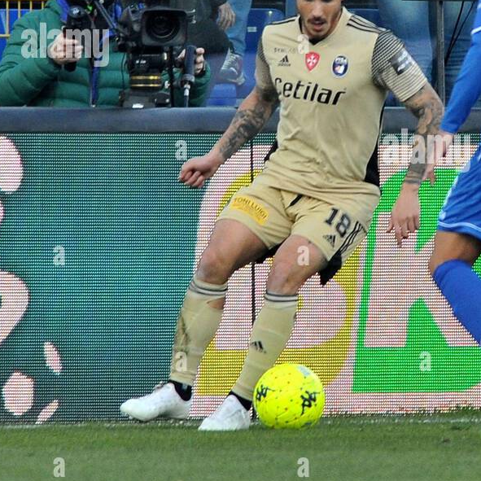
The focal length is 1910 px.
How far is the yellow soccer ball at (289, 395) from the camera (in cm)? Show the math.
Edges: (253, 398), (325, 398)
True size ≈ 28.9 cm
Apparent size = 325 - 253 = 72 px
Depth = focal length * true size / apparent size = 1910 * 28.9 / 72 = 766.7 cm
